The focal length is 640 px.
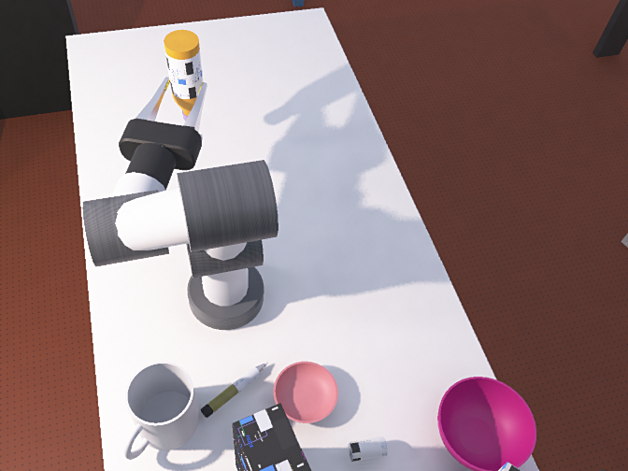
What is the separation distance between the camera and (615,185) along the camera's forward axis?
2.224 metres

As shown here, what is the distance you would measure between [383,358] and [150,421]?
1.168 feet

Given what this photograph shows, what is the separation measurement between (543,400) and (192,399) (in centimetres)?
122.2

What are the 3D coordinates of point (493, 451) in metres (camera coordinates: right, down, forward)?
(0.255, 0.306, 0.911)

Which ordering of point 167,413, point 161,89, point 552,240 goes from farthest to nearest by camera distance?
point 552,240 > point 161,89 > point 167,413

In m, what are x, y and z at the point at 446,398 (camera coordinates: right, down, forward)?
(0.188, 0.232, 0.913)

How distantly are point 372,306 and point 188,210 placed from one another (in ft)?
1.483

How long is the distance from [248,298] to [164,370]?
0.181 metres

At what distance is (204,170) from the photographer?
71.0cm

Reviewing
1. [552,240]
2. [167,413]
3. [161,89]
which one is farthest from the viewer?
[552,240]

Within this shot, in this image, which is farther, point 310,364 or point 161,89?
point 161,89

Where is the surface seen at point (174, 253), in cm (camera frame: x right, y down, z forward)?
(-23.5, 3.1, 107.3)

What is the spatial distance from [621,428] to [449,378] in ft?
3.267

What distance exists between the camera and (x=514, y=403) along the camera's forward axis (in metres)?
0.918

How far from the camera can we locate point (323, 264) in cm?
108.2

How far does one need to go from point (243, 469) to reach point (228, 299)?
0.868ft

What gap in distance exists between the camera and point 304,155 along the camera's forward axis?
1.225 metres

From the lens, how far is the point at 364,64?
2.510 m

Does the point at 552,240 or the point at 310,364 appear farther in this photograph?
the point at 552,240

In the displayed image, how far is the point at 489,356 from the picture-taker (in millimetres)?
1804

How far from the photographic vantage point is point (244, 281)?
3.152 ft

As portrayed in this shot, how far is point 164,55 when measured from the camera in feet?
4.482
